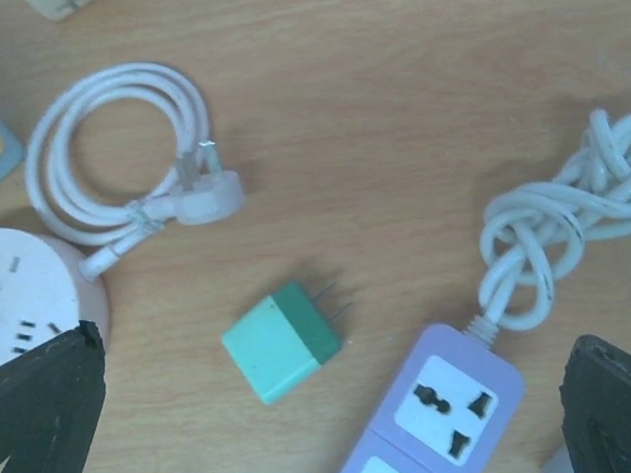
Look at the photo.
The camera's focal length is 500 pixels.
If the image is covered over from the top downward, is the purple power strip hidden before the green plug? no
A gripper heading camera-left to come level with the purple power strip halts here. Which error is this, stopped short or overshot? overshot
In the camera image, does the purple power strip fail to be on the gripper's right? no
